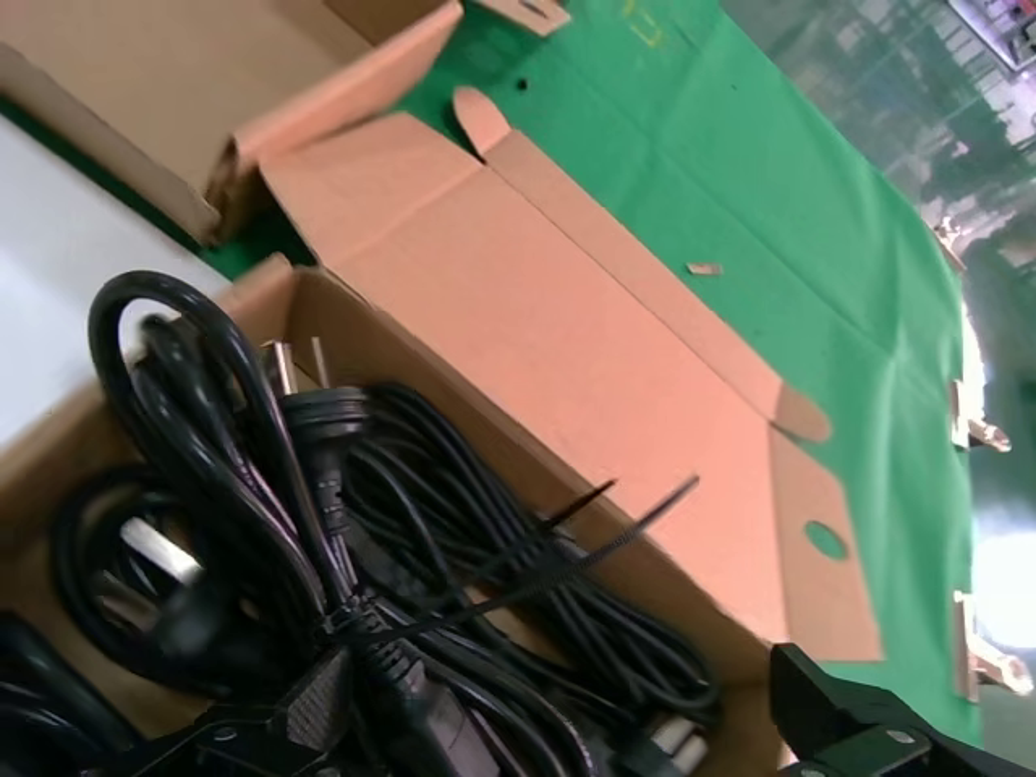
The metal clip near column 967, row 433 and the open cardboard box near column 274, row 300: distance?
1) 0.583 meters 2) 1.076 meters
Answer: 1) 0.583 meters
